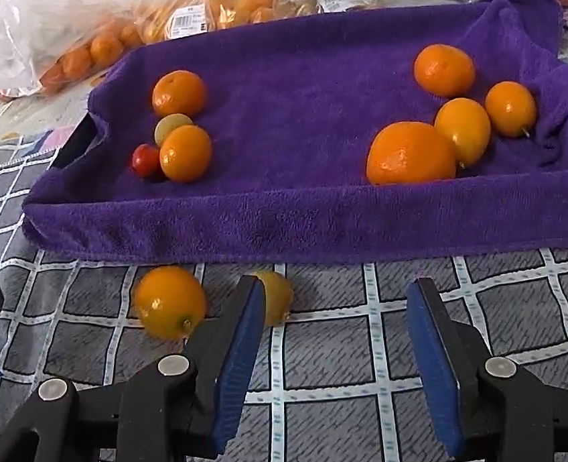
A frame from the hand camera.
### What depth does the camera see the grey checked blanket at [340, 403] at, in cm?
Around 15.1 cm.

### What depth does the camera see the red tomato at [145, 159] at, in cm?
Around 24.3 cm.

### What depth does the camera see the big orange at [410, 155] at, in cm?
Around 17.4 cm.

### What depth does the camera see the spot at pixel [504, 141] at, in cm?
Around 20.5 cm.

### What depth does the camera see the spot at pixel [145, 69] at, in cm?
Around 33.2 cm.

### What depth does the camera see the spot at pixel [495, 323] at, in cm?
Around 15.1 cm.

